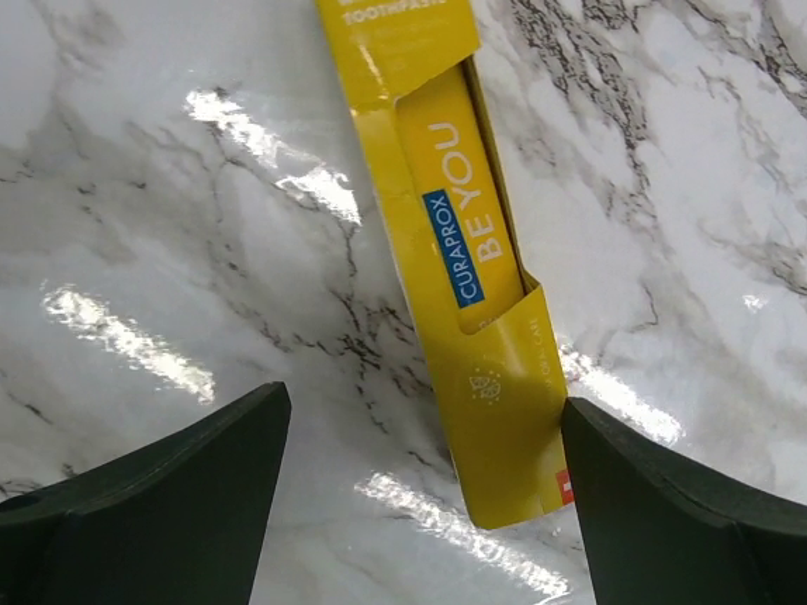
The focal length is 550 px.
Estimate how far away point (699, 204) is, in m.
0.192
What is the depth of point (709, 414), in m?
0.204
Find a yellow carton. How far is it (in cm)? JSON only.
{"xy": [402, 52], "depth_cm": 13.3}
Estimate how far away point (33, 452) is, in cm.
15.9
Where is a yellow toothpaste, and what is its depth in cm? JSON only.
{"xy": [436, 116], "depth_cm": 14.2}
